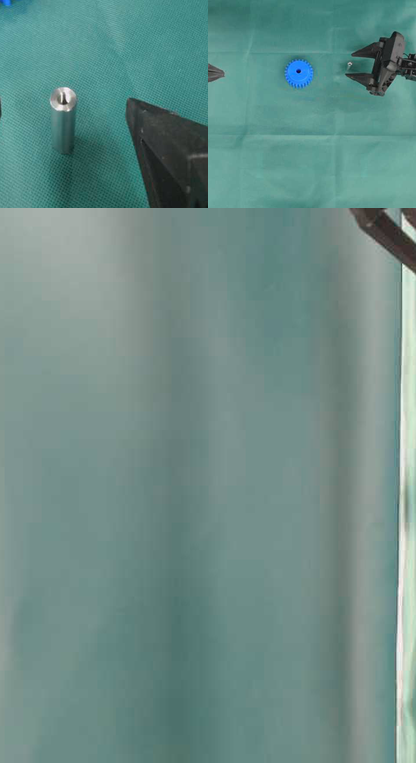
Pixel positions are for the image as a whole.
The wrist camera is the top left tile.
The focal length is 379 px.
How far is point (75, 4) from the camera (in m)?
0.25
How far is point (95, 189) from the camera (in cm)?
18.6
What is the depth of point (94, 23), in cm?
24.2
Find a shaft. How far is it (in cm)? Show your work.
Location: (62, 120)
Opposite edges: (50, 120), (74, 120)
Apparent size = 74 - 50 = 24 px
Physical size ≈ 1.1 cm
Depth = focal length × physical size / apparent size = 379 × 1.1 / 24 = 17.4 cm
